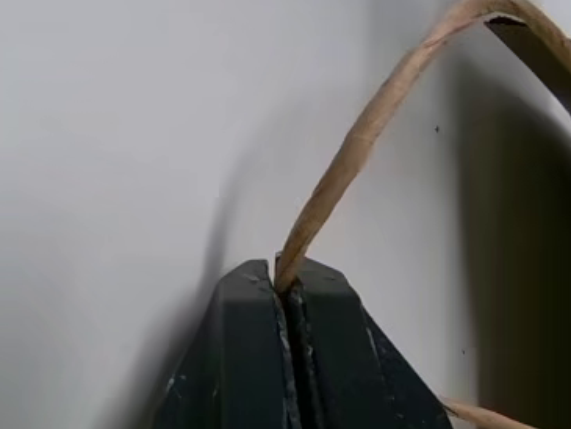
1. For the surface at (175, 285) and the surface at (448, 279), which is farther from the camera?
The surface at (448, 279)
